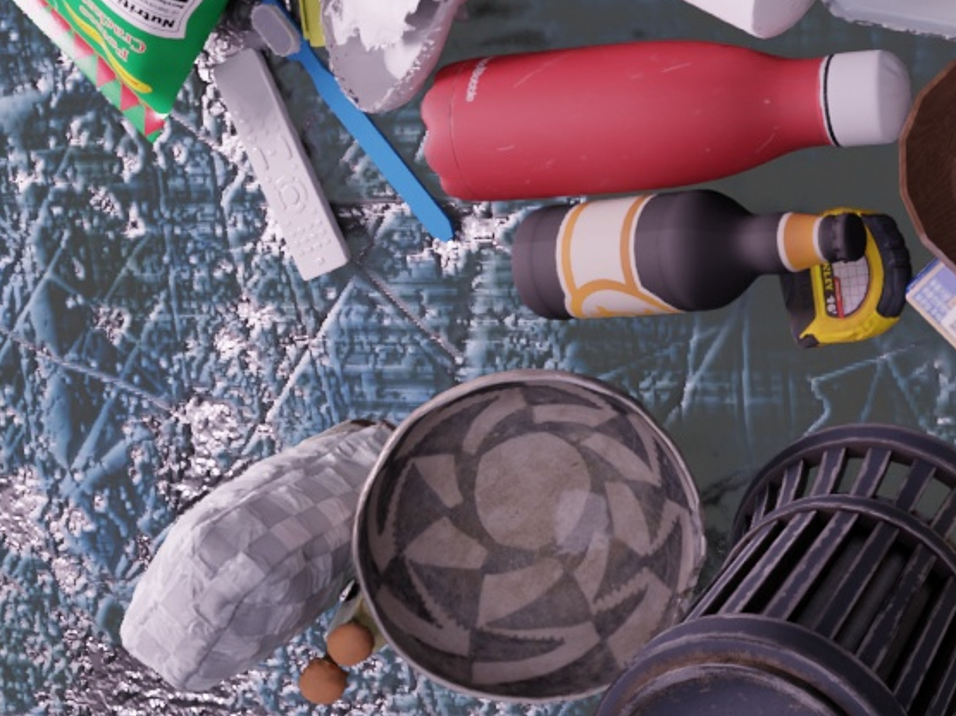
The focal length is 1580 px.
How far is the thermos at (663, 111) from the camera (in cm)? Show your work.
Opposite edges: (422, 135), (910, 92)
Physical span across the line of sight: about 23.7 cm
Span in pixels = sqrt((910 - 422)^2 + (135 - 92)^2) = 490 px
Depth = focal length * physical span / span in pixels = 1580 * 23.7 / 490 = 76.4 cm
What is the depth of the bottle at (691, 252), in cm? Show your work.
Opposite edges: (511, 264), (868, 239)
Physical span across the line of sight: about 17.3 cm
Span in pixels = sqrt((868 - 511)^2 + (264 - 239)^2) = 358 px
Depth = focal length * physical span / span in pixels = 1580 * 17.3 / 358 = 76.4 cm
